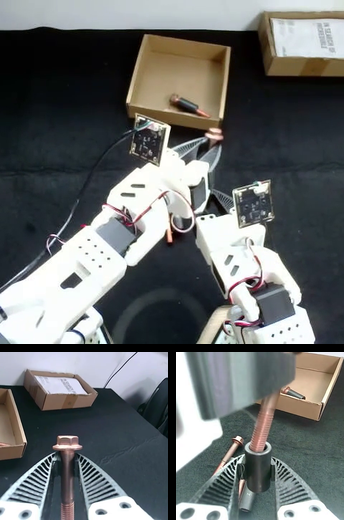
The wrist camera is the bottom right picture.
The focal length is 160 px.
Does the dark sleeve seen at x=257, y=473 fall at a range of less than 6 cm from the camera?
no
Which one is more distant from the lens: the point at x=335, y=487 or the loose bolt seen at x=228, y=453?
the loose bolt seen at x=228, y=453
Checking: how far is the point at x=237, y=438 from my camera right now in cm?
approximately 25.6 cm
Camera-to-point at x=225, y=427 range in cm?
approximately 30.1 cm
